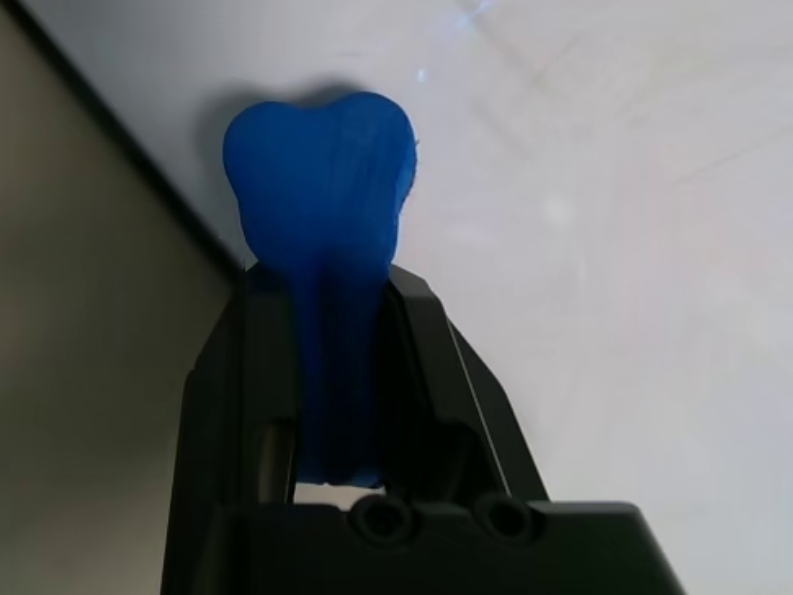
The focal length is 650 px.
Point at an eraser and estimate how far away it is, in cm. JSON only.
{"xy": [319, 198], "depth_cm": 12.0}
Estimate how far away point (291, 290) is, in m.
0.12
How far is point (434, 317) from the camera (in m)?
0.10
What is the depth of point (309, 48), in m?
0.14
